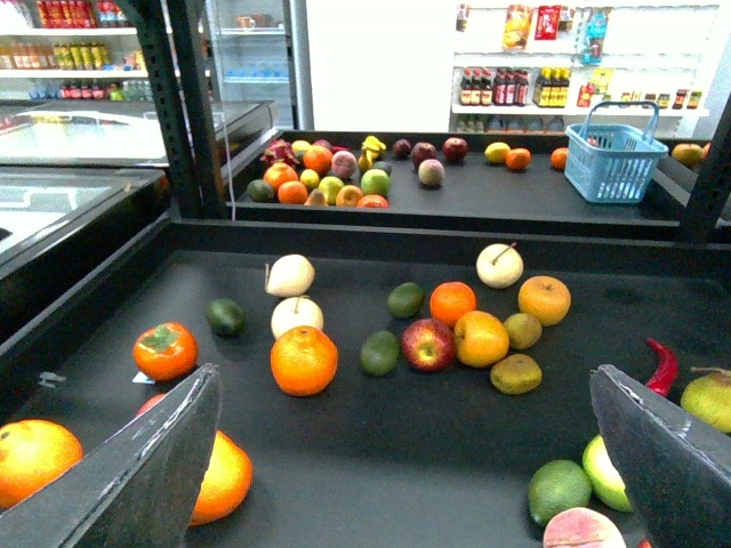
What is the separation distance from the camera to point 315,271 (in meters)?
0.992

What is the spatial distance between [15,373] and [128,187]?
524 millimetres

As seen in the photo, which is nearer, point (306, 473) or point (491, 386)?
point (306, 473)

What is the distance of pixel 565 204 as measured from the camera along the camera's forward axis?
132.3cm

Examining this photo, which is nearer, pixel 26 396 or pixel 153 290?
pixel 26 396

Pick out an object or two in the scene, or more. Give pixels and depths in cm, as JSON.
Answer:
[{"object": "lemon", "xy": [496, 150], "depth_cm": 166.6}]

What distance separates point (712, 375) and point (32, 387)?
3.195ft

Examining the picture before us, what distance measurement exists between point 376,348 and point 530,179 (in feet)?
3.502

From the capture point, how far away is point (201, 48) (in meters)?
0.903

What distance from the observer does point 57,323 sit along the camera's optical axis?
0.721 meters

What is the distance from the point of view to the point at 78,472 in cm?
6.9

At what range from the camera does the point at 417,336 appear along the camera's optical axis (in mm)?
696

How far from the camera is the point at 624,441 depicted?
0.089 metres

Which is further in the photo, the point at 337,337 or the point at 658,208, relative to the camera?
the point at 658,208

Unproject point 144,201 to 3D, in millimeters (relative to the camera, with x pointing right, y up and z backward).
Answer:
(-500, 177, -1024)

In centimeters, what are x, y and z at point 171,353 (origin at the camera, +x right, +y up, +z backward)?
(-28.4, -10.8, -66.4)

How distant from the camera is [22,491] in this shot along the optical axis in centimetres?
47.5

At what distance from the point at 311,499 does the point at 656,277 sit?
2.771ft
